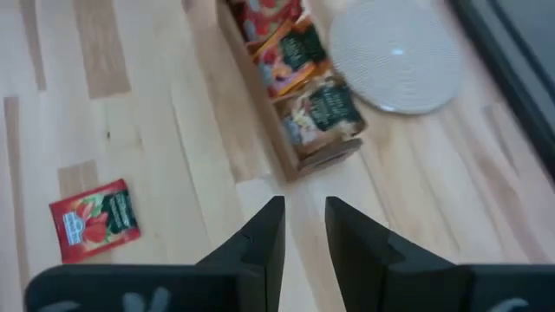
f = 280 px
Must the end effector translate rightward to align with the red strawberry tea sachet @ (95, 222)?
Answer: nope
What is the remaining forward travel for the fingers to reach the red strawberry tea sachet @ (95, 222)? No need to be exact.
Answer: That'd be 15cm.
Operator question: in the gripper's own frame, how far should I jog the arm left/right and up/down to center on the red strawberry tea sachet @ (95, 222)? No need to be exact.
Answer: It's 20cm to the left and 11cm down in the gripper's frame.
